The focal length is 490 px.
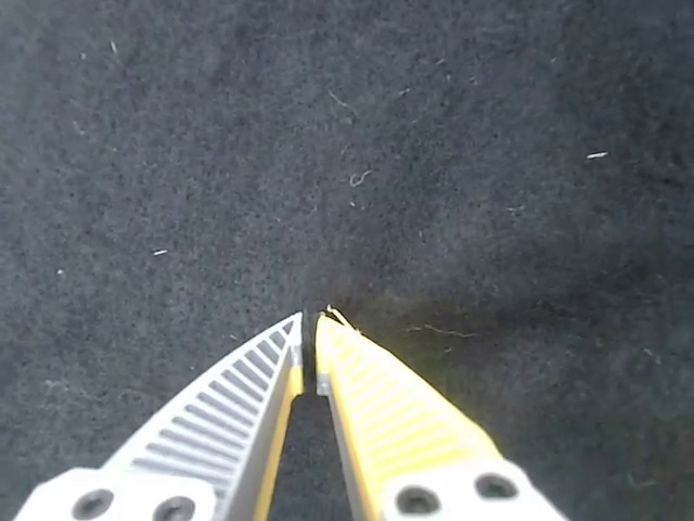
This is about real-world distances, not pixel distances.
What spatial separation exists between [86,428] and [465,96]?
5.18 inches

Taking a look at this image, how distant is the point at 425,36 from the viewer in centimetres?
12.0

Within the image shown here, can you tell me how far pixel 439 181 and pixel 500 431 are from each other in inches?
2.72

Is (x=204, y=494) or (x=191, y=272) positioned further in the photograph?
(x=191, y=272)

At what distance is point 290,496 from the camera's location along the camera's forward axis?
0.136 m

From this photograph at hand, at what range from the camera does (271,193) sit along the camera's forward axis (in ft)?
0.410

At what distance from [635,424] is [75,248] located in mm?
155

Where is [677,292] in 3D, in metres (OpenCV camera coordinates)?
(0.089, 0.010, 0.129)

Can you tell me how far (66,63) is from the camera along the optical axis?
0.120 metres

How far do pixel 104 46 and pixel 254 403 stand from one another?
0.303 ft

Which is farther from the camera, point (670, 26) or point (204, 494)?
point (670, 26)

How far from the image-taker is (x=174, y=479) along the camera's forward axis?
0.072 metres

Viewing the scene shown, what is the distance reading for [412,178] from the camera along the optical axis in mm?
124

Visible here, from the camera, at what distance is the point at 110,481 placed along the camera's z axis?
0.234ft

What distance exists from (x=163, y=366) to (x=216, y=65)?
0.256ft

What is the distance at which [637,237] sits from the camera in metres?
0.127

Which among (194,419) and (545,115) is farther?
(545,115)

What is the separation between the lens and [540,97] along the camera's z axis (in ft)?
0.400

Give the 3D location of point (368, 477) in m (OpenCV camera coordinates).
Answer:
(0.005, 0.036, 0.080)

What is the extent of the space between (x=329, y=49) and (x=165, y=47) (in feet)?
0.130

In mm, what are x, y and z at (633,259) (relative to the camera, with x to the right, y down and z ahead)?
(77, 1, 127)
